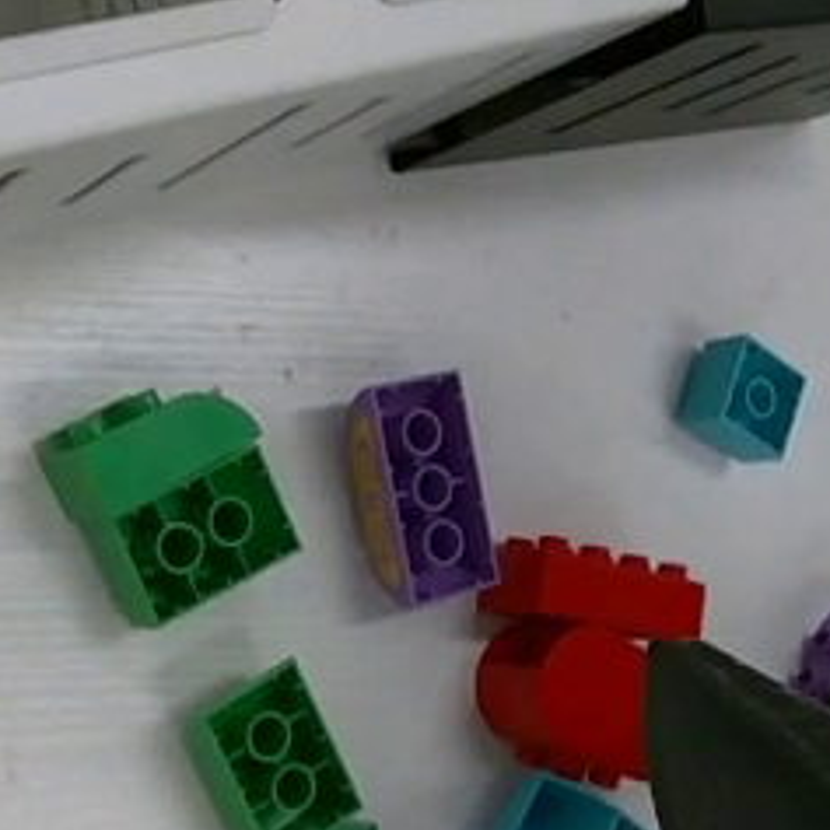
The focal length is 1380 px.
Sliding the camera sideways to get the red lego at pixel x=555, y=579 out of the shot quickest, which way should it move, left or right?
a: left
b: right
a

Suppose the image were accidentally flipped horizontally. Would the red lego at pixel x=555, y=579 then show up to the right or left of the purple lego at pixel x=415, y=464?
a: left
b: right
a

